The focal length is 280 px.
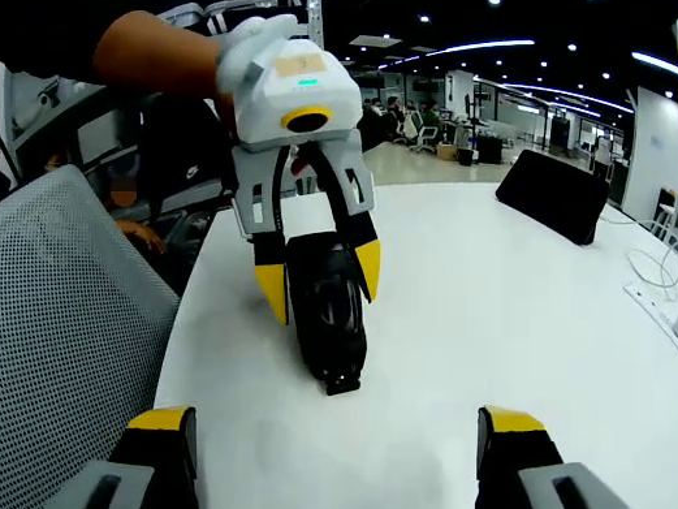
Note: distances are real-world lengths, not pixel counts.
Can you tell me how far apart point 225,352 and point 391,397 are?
0.137 metres

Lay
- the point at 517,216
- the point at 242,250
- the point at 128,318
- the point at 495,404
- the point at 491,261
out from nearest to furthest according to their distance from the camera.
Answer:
1. the point at 495,404
2. the point at 128,318
3. the point at 491,261
4. the point at 242,250
5. the point at 517,216

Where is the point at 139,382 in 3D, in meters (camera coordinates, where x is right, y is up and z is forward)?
(-0.177, -0.109, 0.179)

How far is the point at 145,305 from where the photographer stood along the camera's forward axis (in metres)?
0.228

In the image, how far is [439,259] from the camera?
0.315m

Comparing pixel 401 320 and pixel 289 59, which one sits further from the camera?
pixel 401 320

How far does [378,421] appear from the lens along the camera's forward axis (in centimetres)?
15.1

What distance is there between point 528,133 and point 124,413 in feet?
21.575

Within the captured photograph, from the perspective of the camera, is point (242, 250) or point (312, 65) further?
point (242, 250)

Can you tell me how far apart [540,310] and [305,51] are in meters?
0.299

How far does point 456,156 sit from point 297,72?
4.752m

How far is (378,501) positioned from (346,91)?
21.7cm

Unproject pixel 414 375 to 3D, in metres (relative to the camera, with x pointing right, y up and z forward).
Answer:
(0.056, -0.086, 0.181)

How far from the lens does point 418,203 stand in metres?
0.476

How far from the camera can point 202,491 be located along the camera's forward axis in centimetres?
10.3

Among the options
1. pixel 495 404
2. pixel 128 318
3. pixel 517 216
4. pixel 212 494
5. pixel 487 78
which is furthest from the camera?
pixel 487 78

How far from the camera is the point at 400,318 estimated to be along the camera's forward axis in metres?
0.234

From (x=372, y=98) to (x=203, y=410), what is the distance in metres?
6.282

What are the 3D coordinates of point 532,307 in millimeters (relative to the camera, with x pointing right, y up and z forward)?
(202, -49, 232)

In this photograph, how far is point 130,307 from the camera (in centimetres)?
20.7

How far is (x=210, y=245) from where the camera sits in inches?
14.85

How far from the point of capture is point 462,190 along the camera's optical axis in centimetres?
55.0
